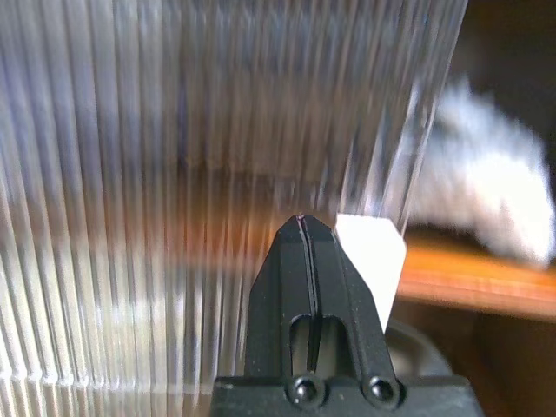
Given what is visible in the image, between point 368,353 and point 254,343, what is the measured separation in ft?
0.071

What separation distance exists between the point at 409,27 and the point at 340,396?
0.335 feet

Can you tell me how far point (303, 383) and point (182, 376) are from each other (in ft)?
0.378

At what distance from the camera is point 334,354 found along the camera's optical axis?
0.234ft

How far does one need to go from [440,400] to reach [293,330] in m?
0.029

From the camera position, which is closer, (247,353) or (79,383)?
(247,353)

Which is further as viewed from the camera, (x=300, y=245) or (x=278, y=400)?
(x=300, y=245)

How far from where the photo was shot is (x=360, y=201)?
11.8cm

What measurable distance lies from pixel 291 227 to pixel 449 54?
0.074 metres

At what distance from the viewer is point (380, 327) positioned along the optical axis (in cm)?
6.9

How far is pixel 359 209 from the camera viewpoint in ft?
0.392

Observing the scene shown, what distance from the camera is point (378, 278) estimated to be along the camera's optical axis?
101 millimetres

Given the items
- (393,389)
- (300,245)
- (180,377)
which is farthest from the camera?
(180,377)

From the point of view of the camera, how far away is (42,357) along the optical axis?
151mm

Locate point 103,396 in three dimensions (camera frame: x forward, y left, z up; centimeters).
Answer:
(15.8, 7.9, -8.8)

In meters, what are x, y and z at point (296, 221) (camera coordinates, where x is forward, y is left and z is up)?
(0.105, -0.007, -0.004)

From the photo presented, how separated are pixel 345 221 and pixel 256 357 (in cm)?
6.4

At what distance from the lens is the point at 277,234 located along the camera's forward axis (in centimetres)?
9.7

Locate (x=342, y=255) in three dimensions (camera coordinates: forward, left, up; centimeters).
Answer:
(8.5, -1.7, -1.2)

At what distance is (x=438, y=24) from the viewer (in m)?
0.102

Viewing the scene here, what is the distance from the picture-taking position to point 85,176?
0.123 meters

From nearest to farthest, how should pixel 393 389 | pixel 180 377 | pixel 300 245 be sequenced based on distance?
pixel 393 389 < pixel 300 245 < pixel 180 377
